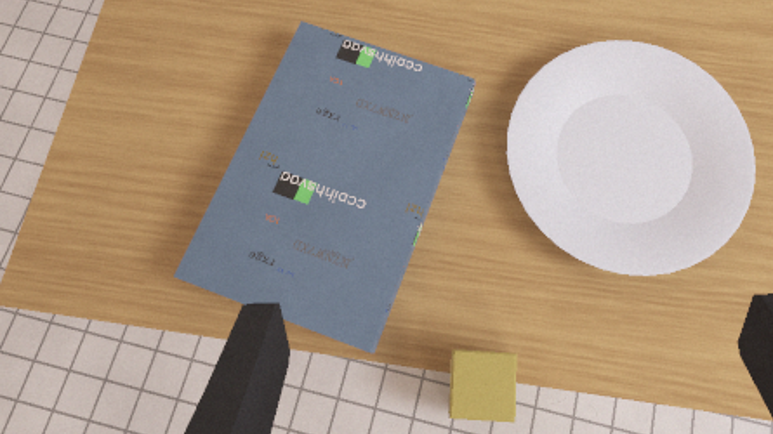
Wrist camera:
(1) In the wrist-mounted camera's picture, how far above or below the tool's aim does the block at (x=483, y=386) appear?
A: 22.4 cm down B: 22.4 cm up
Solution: A: 22.4 cm down
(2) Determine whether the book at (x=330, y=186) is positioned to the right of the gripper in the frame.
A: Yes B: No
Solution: B: No
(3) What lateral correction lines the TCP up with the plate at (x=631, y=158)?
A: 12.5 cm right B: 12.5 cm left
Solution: A: 12.5 cm right
